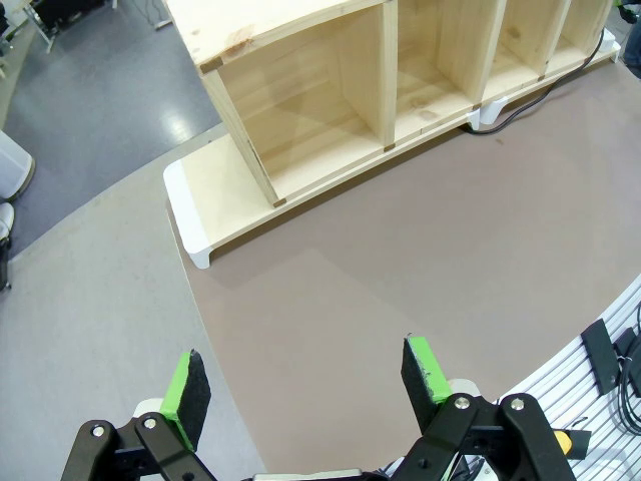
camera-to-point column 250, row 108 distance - 0.58 meters
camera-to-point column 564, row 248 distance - 0.51 meters
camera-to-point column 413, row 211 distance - 0.57 meters
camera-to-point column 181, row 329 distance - 1.41 meters
